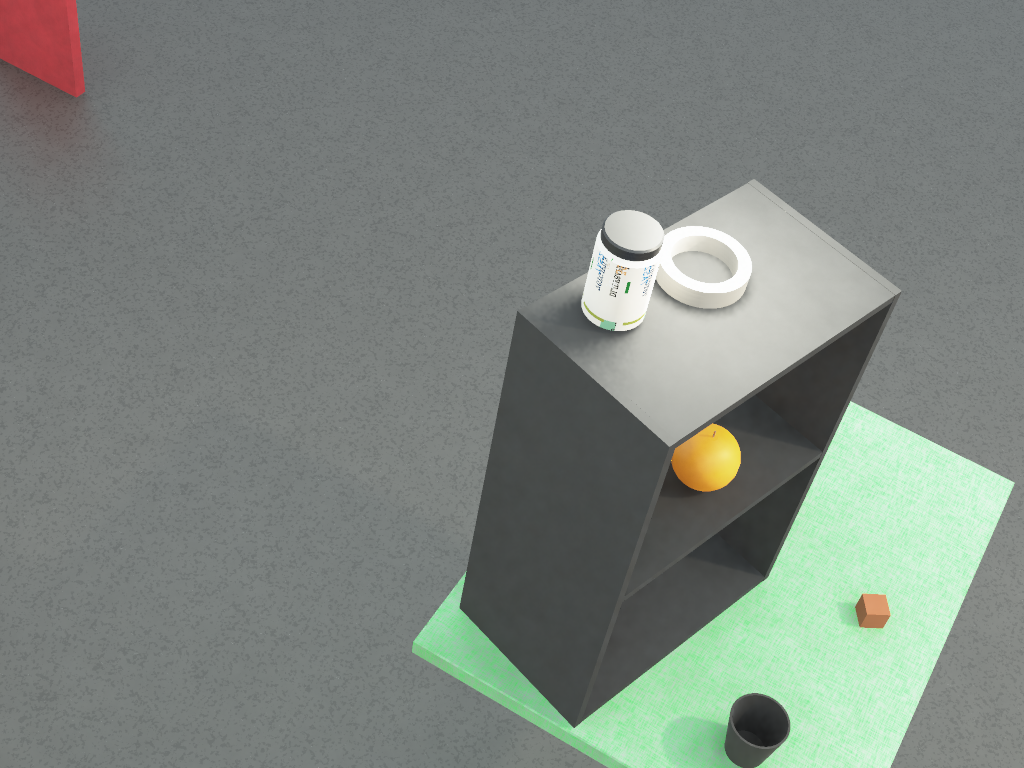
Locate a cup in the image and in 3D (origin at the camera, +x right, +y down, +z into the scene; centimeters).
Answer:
(755,729), at (31.7, 45.0, 191.7)

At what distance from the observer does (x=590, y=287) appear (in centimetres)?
153.8

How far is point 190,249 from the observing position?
365.5 cm

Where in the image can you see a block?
(872, 611)

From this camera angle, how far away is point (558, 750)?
2.88 metres

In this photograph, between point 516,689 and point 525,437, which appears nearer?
point 525,437

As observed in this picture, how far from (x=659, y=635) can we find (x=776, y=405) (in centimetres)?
35.7

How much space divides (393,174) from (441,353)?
0.65m

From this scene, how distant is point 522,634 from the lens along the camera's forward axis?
74.38 inches

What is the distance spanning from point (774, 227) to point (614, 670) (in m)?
0.63

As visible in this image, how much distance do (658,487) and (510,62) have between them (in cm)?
301.5

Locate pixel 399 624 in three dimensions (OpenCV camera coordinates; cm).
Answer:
(-23.1, 49.4, 302.3)

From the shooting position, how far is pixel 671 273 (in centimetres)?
160.0

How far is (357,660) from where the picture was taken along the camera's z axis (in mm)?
2955

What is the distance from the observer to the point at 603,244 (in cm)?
149.3

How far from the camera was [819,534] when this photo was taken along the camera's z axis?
85.09 inches

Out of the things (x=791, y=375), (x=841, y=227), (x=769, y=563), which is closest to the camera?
(x=791, y=375)

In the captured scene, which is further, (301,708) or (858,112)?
(858,112)

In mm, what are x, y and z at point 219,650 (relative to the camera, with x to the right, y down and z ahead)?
(-582, 530, 2928)
